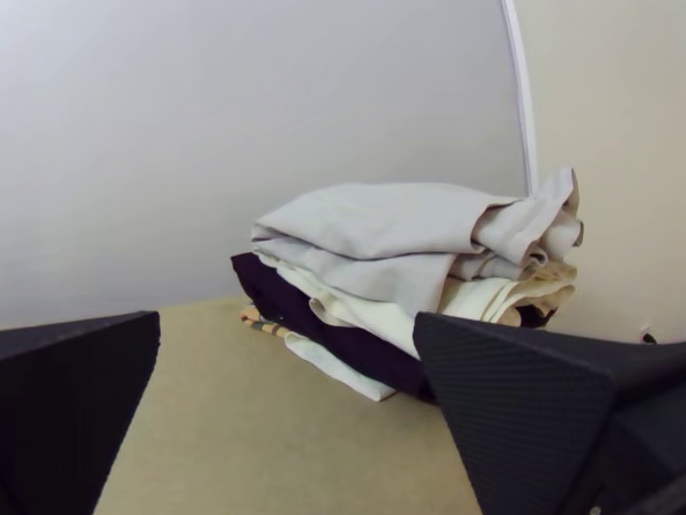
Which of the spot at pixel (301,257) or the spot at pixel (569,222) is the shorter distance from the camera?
The spot at pixel (569,222)
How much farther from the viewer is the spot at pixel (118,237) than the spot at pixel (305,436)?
12.0in
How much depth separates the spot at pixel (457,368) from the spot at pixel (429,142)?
22.5in
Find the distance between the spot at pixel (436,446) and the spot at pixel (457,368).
7.6in
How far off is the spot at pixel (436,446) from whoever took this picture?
9.7in
